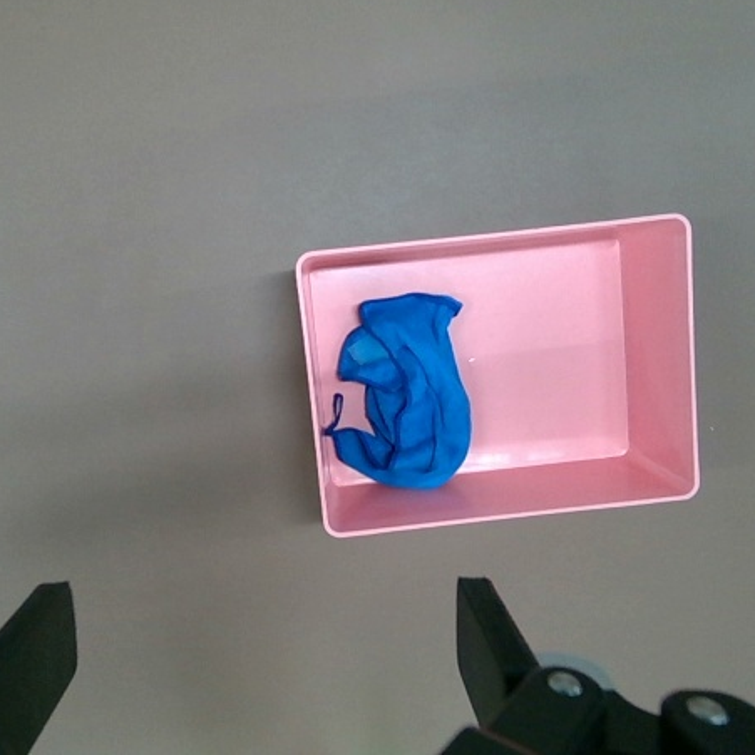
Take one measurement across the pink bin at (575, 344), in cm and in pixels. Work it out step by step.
True size ≈ 33.6 cm
Edges: (312, 396), (692, 356)
Size in the image = √((692 − 312)² + (396 − 356)²) = 382 px
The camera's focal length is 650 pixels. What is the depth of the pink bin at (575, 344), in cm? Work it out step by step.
Distance from the camera = focal length × true size ÷ size in the image = 650 × 33.6 ÷ 382 = 57.2 cm
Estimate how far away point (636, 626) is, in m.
0.672
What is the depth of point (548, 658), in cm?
67.4
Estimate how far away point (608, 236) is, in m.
0.614
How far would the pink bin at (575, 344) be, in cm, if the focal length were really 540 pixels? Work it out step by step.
Distance from the camera = focal length × true size ÷ size in the image = 540 × 33.6 ÷ 382 = 47.5 cm
